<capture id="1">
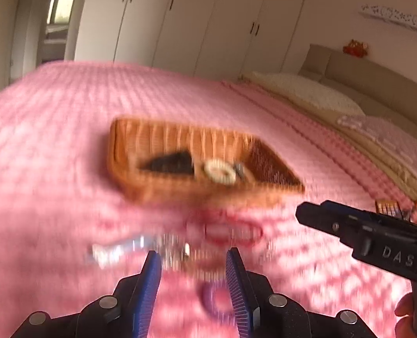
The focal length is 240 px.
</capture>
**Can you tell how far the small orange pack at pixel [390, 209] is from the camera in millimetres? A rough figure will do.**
~533 mm

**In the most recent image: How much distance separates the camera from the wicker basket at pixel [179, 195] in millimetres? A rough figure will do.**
~297 mm

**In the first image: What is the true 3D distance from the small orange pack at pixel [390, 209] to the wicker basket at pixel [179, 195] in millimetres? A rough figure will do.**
~607 mm

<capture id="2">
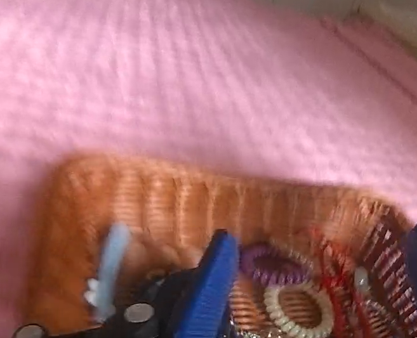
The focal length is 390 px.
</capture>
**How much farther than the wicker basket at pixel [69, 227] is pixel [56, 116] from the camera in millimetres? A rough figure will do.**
~154 mm

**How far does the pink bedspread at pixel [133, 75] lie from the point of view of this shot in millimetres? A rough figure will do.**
~526 mm

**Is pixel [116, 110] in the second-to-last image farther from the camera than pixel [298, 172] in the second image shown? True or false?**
true

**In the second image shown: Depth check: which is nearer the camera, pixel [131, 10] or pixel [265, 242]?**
pixel [265, 242]

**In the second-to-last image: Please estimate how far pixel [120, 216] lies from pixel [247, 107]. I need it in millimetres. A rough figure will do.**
~907 mm

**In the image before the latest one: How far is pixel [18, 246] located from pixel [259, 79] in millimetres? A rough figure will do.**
~1661 mm

